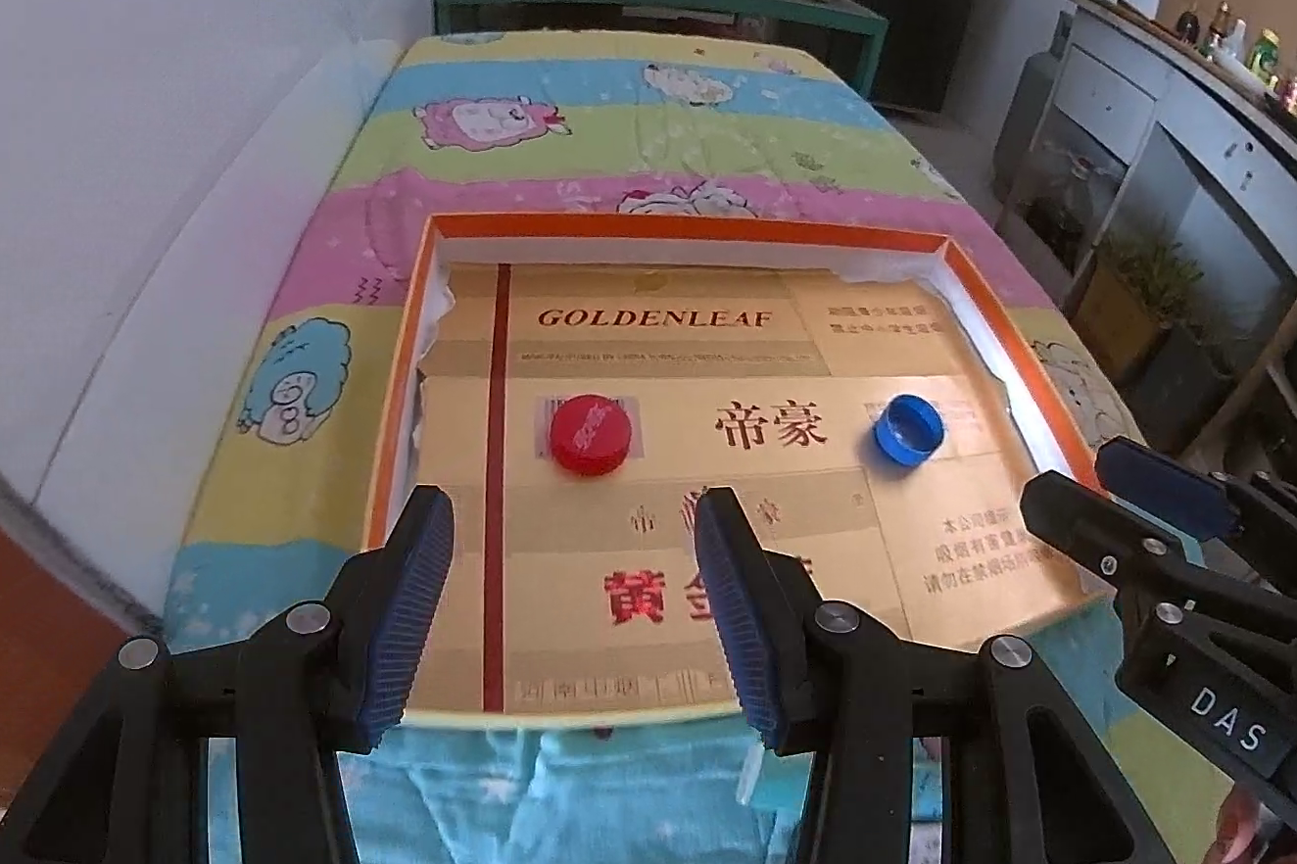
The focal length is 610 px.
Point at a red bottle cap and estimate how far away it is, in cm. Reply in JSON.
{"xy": [592, 433], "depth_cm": 22.0}
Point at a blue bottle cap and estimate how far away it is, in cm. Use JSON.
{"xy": [906, 429], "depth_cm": 23.7}
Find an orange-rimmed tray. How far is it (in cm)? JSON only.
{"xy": [688, 233], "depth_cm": 30.7}
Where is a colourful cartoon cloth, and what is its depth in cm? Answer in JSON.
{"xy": [592, 132], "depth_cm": 44.2}
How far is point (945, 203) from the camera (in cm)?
41.6
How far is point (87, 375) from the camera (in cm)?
14.5
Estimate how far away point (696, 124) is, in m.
0.47
